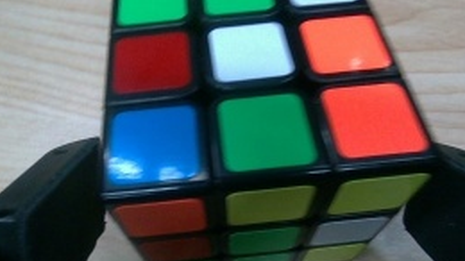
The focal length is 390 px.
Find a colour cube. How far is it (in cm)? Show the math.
Pixel: (270, 152)
Opposite edges: (104, 135), (412, 101)
Span in pixels = √((412 − 104)² + (135 − 101)²) = 310 px
Physical span ≈ 4.9 cm
Depth = focal length × physical span ÷ span in pixels = 390 × 4.9 ÷ 310 = 6.2 cm
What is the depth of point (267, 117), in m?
0.061
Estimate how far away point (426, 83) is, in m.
0.140
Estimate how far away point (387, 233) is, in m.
0.112
